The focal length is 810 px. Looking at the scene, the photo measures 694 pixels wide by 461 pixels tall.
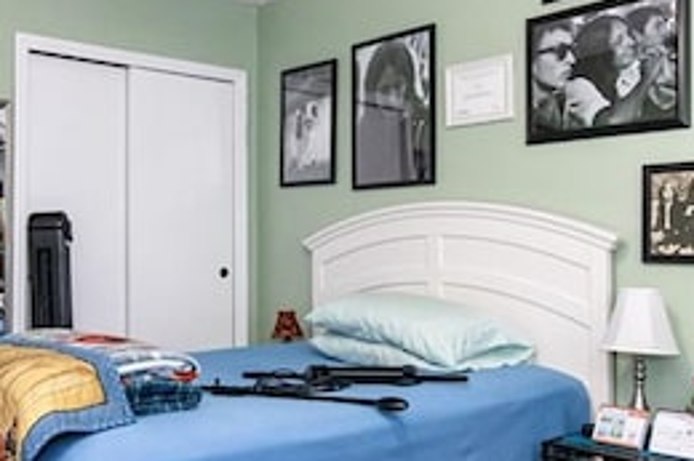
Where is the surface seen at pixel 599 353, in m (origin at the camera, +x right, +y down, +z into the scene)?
(0.83, 0.42, 2.88)

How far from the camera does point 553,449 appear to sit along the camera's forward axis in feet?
8.36

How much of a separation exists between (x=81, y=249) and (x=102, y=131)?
57 cm

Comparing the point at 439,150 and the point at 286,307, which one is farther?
the point at 286,307

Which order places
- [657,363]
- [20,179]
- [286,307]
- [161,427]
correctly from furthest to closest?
[286,307]
[20,179]
[657,363]
[161,427]

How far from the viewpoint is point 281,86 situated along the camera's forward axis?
167 inches

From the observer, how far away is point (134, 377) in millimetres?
1878

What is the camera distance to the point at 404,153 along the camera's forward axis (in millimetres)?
3605

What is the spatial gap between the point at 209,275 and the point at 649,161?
2178mm

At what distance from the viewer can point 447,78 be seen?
345cm

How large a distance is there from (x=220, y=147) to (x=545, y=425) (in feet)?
7.50

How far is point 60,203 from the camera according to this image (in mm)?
3545

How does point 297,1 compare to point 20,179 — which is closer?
point 20,179

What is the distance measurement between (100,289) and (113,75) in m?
1.03

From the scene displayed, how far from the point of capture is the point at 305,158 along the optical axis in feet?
13.4

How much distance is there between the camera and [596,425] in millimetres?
2575

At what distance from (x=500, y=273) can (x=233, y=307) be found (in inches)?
63.1

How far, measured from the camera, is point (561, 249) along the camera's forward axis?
3.02 m

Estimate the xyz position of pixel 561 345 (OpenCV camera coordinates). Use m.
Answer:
(0.73, 0.41, 2.97)

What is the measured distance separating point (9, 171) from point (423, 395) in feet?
6.88

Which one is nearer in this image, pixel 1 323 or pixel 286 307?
pixel 1 323

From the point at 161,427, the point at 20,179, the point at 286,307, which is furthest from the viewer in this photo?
the point at 286,307

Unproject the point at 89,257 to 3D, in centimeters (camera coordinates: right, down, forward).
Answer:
(-122, 13, 365)
